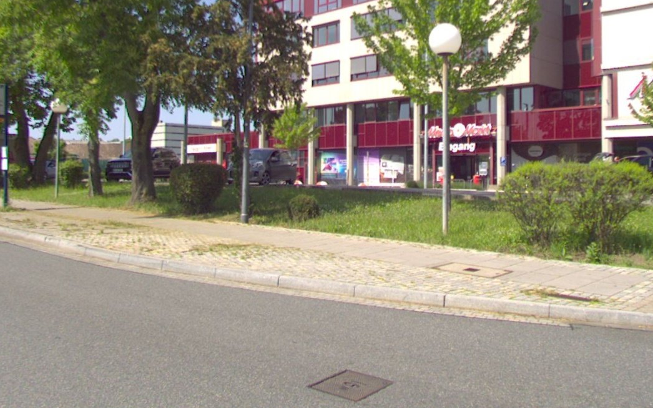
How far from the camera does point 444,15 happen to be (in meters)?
11.3

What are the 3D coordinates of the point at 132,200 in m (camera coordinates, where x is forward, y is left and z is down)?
(20.51, 6.26, -0.13)

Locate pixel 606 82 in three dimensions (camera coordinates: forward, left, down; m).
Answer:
(37.59, -17.43, -7.29)

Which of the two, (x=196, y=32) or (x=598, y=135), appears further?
(x=598, y=135)

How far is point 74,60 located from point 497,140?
32279 mm

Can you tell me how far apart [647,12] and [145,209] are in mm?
32200

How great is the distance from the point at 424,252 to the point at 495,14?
218 inches

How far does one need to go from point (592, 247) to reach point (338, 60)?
154ft

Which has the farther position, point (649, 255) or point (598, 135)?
point (598, 135)

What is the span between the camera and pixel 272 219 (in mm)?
14107

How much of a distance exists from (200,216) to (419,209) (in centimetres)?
541

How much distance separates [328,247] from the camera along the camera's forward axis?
984cm

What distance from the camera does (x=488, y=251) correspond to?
943cm

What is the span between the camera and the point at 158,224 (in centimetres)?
1414

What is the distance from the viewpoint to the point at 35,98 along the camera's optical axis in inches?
1108

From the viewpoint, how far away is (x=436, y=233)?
10.3 metres

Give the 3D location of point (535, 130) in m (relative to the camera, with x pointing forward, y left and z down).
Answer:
(42.11, -14.43, -4.91)

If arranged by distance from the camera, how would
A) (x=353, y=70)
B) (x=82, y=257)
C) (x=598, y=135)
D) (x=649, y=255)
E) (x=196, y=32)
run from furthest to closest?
(x=353, y=70) > (x=598, y=135) > (x=196, y=32) > (x=82, y=257) > (x=649, y=255)

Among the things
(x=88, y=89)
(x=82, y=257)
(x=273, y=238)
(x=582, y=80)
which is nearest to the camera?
(x=82, y=257)

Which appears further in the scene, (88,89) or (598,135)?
(598,135)

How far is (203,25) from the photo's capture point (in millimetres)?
13572

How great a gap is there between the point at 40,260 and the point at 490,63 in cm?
895

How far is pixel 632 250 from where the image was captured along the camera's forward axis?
28.0 ft
